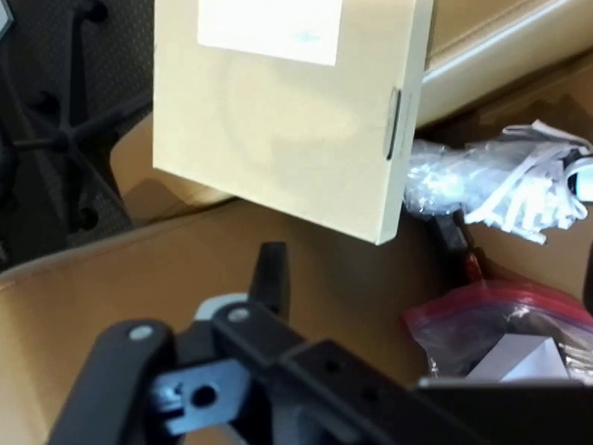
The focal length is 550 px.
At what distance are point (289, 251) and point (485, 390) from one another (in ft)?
1.418

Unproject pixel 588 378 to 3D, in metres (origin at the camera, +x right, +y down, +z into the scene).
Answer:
(0.297, 0.159, 0.543)

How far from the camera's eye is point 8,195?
1289 millimetres

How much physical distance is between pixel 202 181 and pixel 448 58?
221 millimetres

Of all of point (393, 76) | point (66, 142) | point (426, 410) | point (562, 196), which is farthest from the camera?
point (66, 142)

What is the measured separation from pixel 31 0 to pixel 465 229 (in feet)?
5.383

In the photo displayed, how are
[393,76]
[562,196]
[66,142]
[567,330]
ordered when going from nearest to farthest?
[393,76]
[562,196]
[567,330]
[66,142]

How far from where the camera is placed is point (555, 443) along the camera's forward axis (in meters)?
0.082

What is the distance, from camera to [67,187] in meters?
1.695

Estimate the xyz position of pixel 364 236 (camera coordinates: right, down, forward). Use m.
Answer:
(0.047, 0.009, 0.374)

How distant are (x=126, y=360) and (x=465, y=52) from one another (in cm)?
29.6

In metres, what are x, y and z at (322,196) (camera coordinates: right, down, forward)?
(0.019, -0.018, 0.389)

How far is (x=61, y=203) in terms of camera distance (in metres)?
1.850

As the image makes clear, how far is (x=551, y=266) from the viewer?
0.560 meters

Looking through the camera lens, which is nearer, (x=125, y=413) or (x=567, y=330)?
(x=125, y=413)

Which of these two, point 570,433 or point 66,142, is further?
point 66,142

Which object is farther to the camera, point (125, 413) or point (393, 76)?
point (393, 76)

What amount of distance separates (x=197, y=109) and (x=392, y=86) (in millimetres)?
173

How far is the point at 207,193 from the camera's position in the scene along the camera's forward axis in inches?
19.53

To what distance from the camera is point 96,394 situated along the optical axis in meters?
0.094

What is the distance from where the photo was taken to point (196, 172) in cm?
45.8

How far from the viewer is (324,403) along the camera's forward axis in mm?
85

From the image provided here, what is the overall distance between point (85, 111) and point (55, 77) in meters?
0.219
